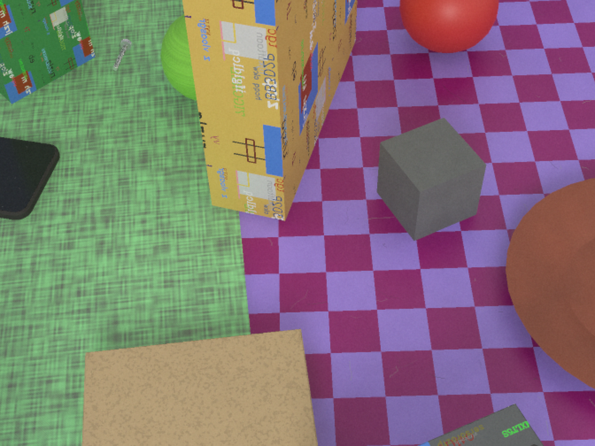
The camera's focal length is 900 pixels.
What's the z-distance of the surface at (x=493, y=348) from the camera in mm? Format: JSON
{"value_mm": 571}

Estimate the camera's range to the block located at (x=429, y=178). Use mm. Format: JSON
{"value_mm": 595}

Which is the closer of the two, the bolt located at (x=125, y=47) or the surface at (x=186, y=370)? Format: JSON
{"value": "surface at (x=186, y=370)"}

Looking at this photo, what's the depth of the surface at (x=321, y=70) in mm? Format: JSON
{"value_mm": 653}

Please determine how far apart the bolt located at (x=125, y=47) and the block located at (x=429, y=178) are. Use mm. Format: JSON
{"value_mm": 306}

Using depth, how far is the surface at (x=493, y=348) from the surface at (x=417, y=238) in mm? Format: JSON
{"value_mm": 97}

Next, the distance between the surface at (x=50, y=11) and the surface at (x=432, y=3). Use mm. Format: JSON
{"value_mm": 297}

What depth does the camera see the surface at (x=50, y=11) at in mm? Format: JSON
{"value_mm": 697}

